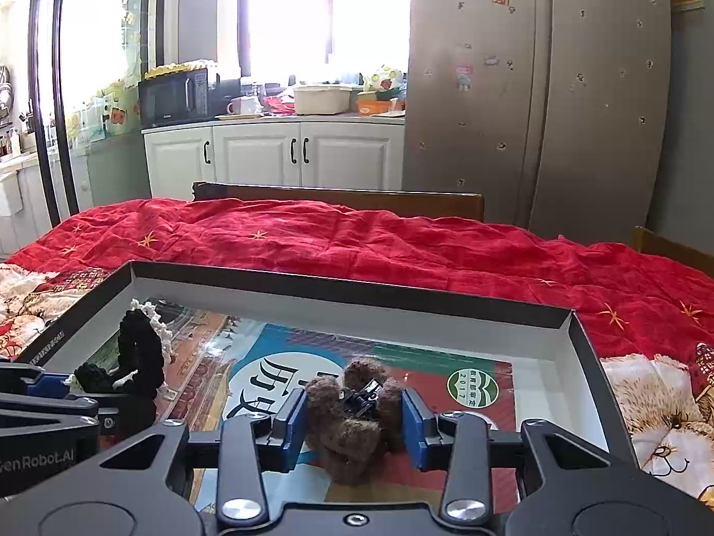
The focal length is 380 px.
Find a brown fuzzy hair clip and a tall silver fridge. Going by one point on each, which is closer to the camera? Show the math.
Brown fuzzy hair clip: at (348, 442), depth ~ 14.6 cm
Tall silver fridge: at (538, 87), depth ~ 93.4 cm
Comparison: 14.6 < 93.4
Closer to the camera: brown fuzzy hair clip
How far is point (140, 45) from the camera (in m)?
1.529
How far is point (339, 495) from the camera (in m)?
0.148
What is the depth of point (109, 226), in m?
0.423
